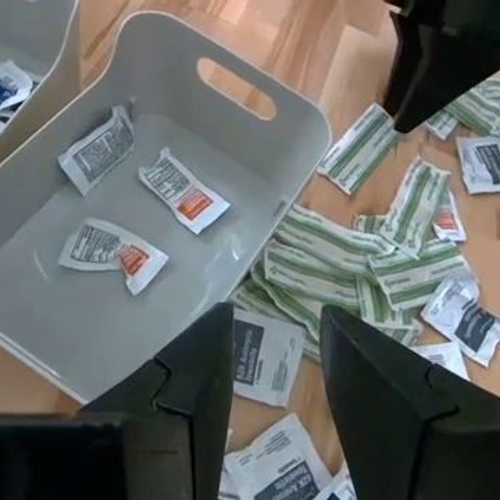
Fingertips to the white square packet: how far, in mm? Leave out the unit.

168

